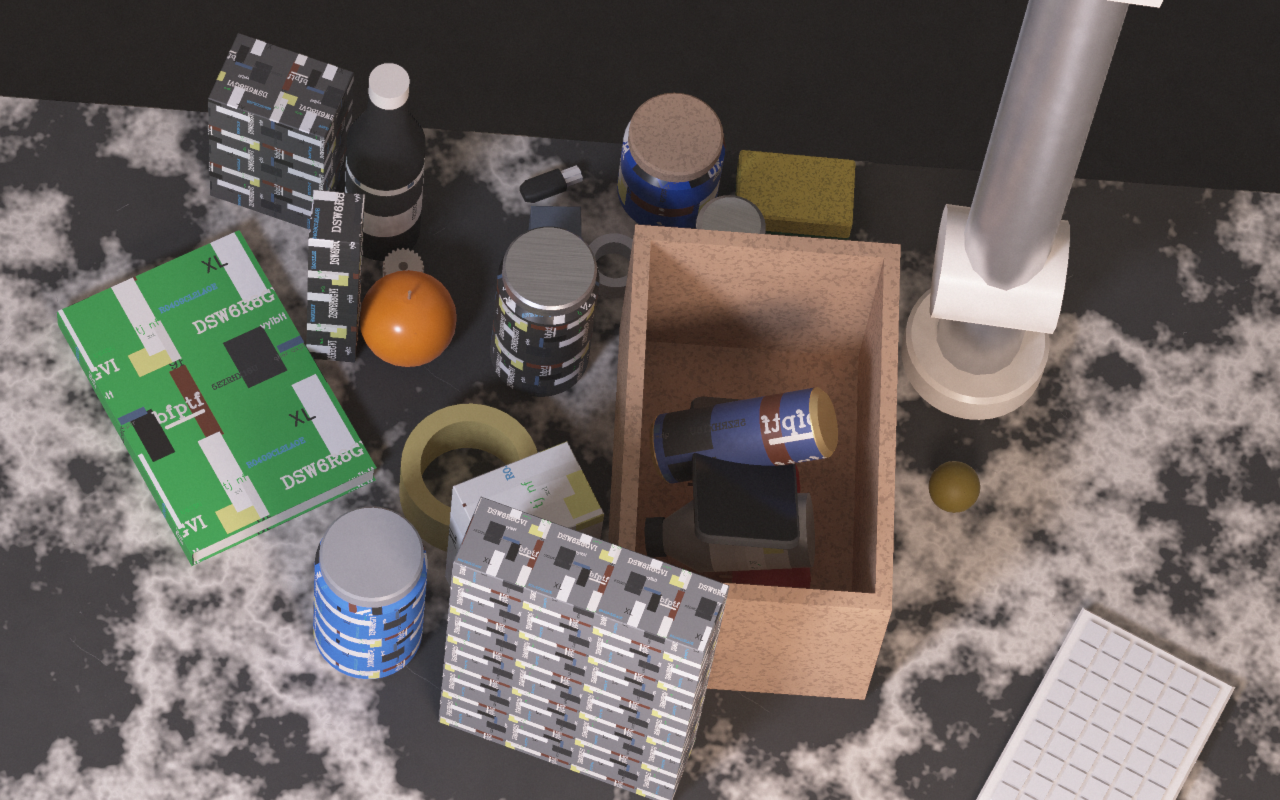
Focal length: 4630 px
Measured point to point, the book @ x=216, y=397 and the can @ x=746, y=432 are 0.42 m apart.
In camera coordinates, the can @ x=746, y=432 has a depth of 3.44 m.
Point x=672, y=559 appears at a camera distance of 3.54 m.
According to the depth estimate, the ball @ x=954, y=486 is 3.54 m from the camera.
